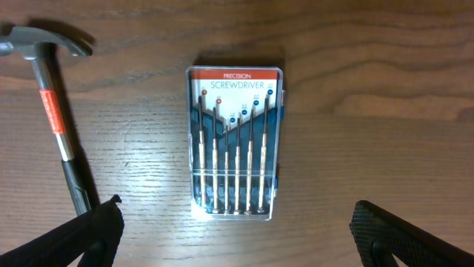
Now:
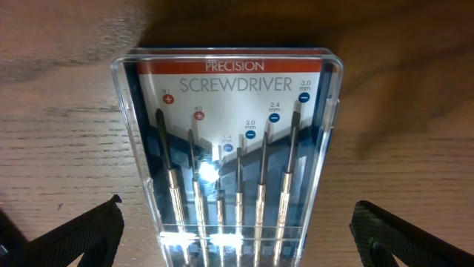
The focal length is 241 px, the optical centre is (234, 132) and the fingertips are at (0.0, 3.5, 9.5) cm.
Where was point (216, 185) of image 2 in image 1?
[225, 141]
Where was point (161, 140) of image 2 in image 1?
[199, 112]
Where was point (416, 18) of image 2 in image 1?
[316, 56]
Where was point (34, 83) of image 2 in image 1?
[137, 84]
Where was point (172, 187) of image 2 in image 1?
[201, 142]
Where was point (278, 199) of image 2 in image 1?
[259, 152]
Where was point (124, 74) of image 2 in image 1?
[187, 77]
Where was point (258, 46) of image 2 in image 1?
[247, 66]
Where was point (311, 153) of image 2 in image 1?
[274, 122]
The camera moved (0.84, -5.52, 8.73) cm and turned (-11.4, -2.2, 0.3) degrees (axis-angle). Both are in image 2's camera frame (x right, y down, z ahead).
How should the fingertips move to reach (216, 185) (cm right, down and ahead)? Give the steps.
In image 1: (225, 141)
Lens distortion: small
Corrected for the turn = (225, 141) rotated by (11.4, 2.2, -0.3) degrees = (234, 93)
Shift in y = 93 - 185 = -92 px
Pixels from centre = 93 - 132 = -39 px
Depth = (focal length * move down - pixels from centre * move ahead) / shift = (241 * (-5.52) - (-39) * 8.73) / (-92) = (-1330.32 - (-340.47)) / (-92) = -989.85 / (-92) = 10.8 cm
Right of the camera = (x - centre x) * depth / focal length = (216 - 234) * 10.8 / 241 = -0.8 cm
Down from the camera = (y - centre y) * depth / focal length = (185 - 132) * 10.8 / 241 = 2.4 cm
From the fingertips = (right, down, depth) - fingertips = (-0.8, 2.4, 10.8) - (0.0, 3.5, 9.5) = (-0.8, -1.1, 1.3) cm
Between the fingers? no
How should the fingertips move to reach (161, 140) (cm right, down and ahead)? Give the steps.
In image 1: (199, 112)
Lens distortion: small
Corrected for the turn = (199, 112) rotated by (11.4, 2.2, -0.3) degrees = (207, 63)
Shift in y = 63 - 140 = -77 px
Pixels from centre = 63 - 132 = -69 px
Depth = (focal length * move down - pixels from centre * move ahead) / shift = (241 * (-5.52) - (-69) * 8.73) / (-77) = (-1330.32 - (-602.37)) / (-77) = -727.95 / (-77) = 9.5 cm
Right of the camera = (x - centre x) * depth / focal length = (161 - 234) * 9.5 / 241 = -2.9 cm
Down from the camera = (y - centre y) * depth / focal length = (140 - 132) * 9.5 / 241 = 0.3 cm
From the fingertips = (right, down, depth) - fingertips = (-2.9, 0.3, 9.5) - (0.0, 3.5, 9.5) = (-2.9, -3.2, 0.0) cm
Between the fingers? no
